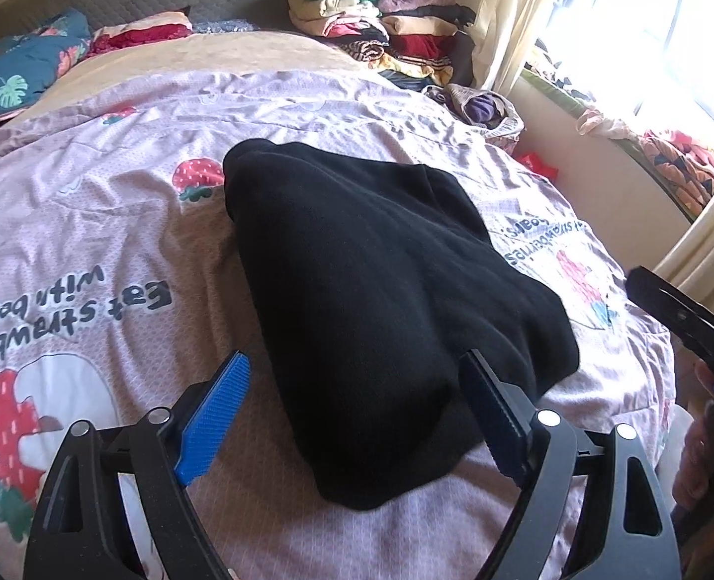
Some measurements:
Q: Which is at less depth: pixel [487, 493] or pixel [508, 468]? Tell me briefly.
A: Pixel [508, 468], by the look of it.
Q: Which is at less depth: pixel [156, 73] or pixel [253, 189]? Tell me briefly.
A: Pixel [253, 189], by the look of it.
Q: Which is at less depth: pixel [329, 436] or pixel [426, 161]? Tell me briefly.
A: Pixel [329, 436], by the look of it.
Q: If I drew a straight line from pixel [508, 468] to pixel [253, 189], how long would it be? Tell me briefly.
A: About 0.192m apart.
Q: 0.2m — is pixel [207, 169] closer than that to the camera?
A: No
